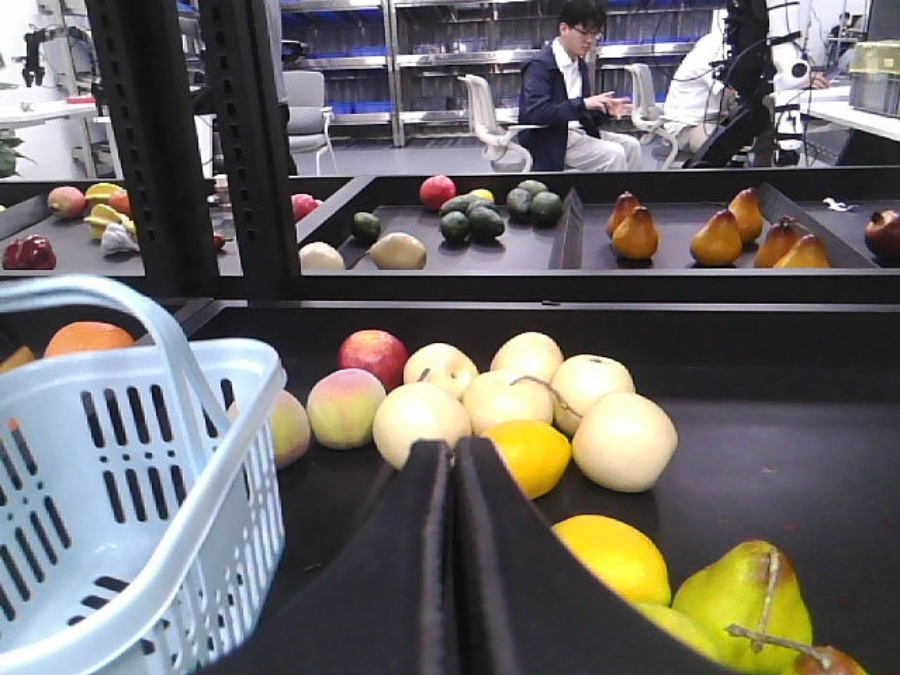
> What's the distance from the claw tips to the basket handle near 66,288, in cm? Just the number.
36.0
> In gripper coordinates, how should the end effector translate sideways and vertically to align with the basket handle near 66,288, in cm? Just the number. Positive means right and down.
-21.5, 5.9
